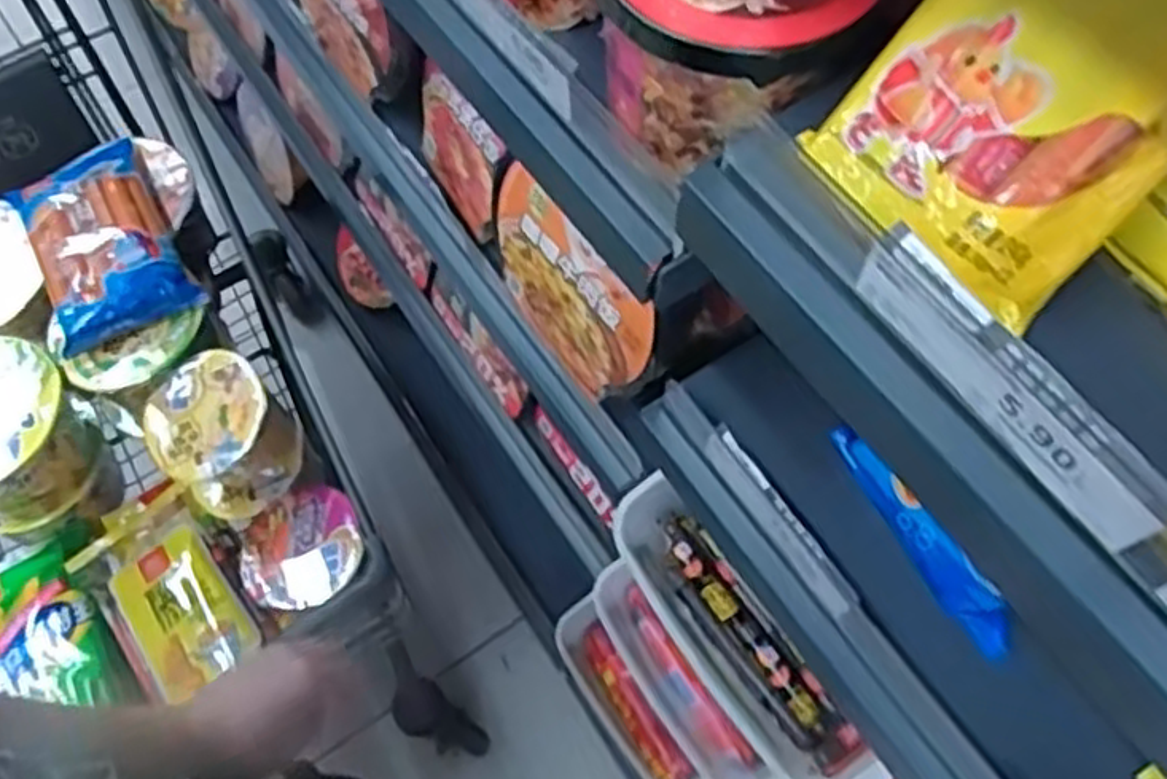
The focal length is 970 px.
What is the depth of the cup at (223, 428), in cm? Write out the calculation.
Edge pixels: (170, 374), (276, 503)
Actual size ~ 14.2 cm
Apparent size = sqrt((276 - 170)**2 + (503 - 374)**2) = 167 px
Distance = focal length * actual size / apparent size = 970 * 14.2 / 167 = 82.5 cm
